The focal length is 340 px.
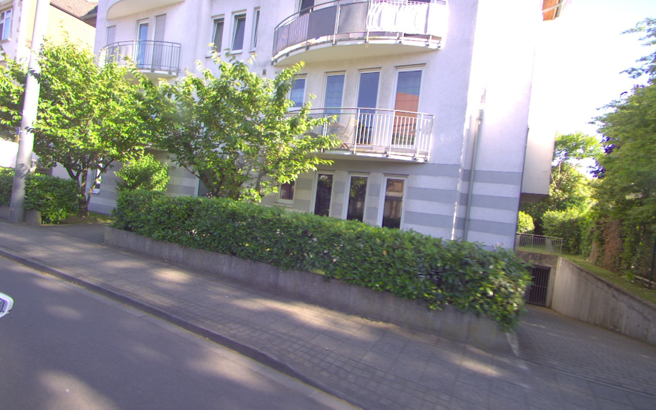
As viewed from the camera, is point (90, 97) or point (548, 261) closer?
point (90, 97)

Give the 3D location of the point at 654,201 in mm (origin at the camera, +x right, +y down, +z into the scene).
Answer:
(9465, -367, 9825)

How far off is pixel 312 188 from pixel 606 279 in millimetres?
10163

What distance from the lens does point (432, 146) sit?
27.5ft

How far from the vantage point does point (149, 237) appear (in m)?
6.74

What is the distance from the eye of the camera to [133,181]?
1098 centimetres

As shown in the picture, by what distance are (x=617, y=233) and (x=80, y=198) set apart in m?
19.4

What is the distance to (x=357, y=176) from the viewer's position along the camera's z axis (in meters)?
9.42

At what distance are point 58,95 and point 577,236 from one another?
2594 centimetres

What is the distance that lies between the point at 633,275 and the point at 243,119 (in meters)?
13.7

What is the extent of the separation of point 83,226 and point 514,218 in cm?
1138

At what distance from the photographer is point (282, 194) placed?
10412 mm

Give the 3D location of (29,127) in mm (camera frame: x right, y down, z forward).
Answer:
(-7747, -2143, 8715)

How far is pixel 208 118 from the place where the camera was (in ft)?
23.3

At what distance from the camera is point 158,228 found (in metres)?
6.57

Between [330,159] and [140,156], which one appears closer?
[330,159]

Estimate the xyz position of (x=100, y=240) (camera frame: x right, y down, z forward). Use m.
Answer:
(-5.23, 0.58, 7.71)

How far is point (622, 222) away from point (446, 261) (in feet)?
44.0

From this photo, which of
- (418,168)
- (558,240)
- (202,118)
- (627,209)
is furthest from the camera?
(558,240)

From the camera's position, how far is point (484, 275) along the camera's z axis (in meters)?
4.15

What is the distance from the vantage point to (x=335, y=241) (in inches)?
190

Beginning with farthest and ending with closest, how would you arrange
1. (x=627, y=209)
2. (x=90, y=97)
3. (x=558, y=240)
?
(x=558, y=240) → (x=627, y=209) → (x=90, y=97)

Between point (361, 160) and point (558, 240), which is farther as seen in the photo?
point (558, 240)
